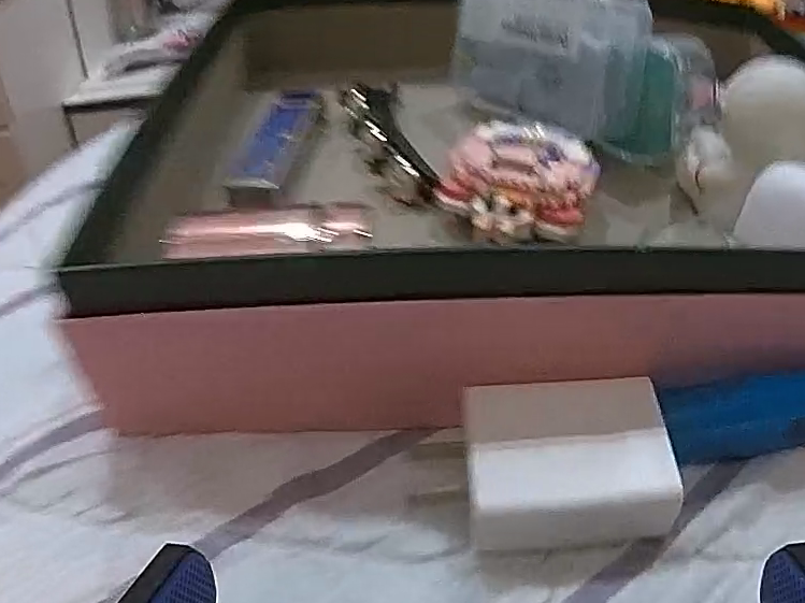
The white charger plug located at x=569, y=463 from the blue case located at x=800, y=410, distance?
a: 3.6 cm
b: 5.0 cm
c: 7.0 cm

c

Width of the white charger plug please.
a: 11.3 cm
b: 7.5 cm
c: 5.0 cm
d: 3.3 cm

c

In this picture, how far from the camera is the blue case?
a: 31.4 cm
b: 16.8 cm

b

How far does the camera sit from the white charger plug?
a: 29.0 cm
b: 55.2 cm
c: 15.3 cm
d: 8.0 cm

c

